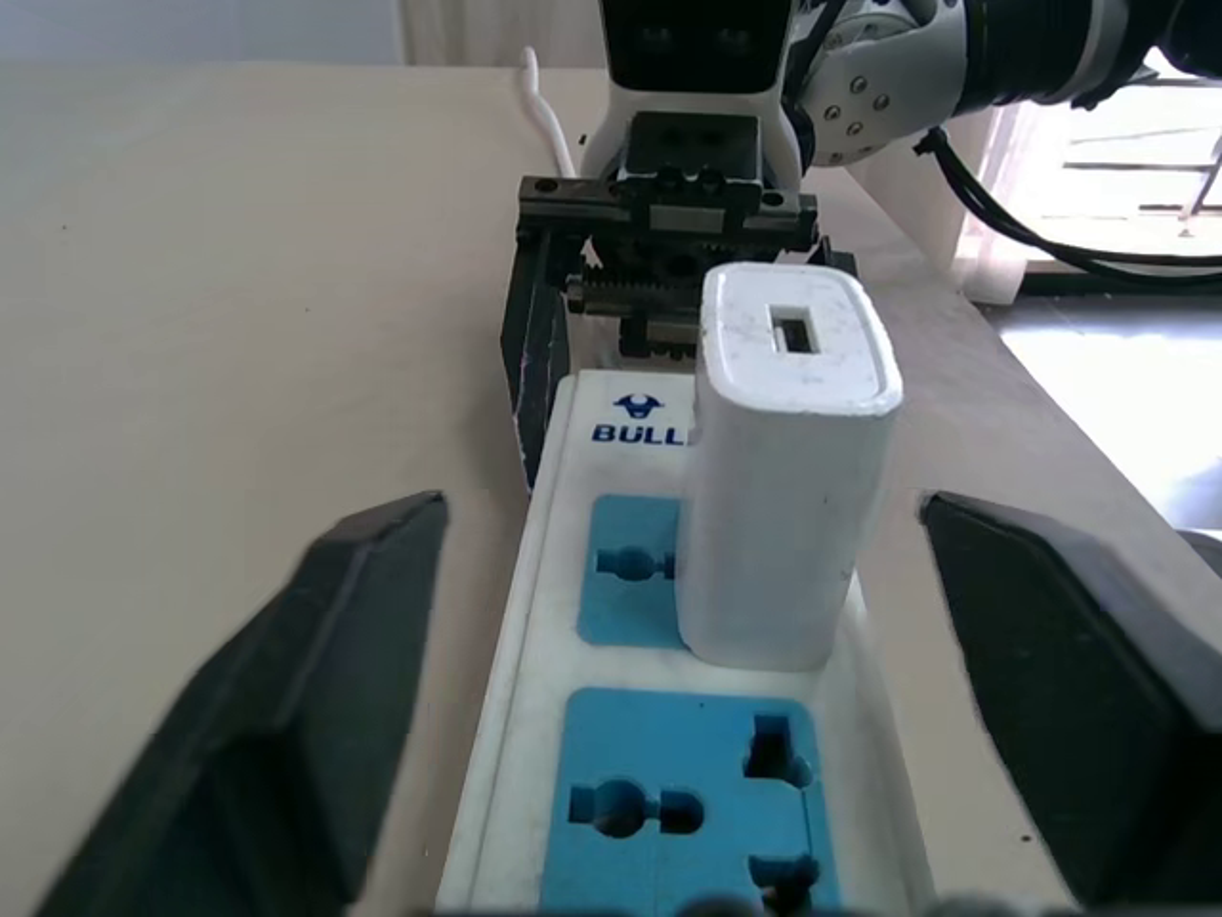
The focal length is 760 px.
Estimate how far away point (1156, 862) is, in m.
0.063
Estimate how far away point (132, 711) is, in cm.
14.4
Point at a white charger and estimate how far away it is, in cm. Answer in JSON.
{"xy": [799, 390], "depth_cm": 9.9}
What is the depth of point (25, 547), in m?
0.176
